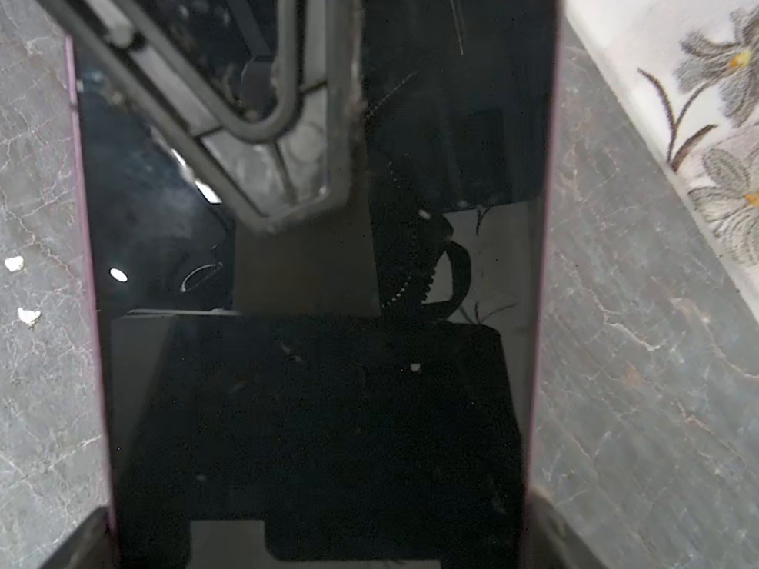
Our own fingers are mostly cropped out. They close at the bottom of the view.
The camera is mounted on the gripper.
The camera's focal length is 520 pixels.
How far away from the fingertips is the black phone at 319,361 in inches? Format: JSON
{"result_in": 1.3}
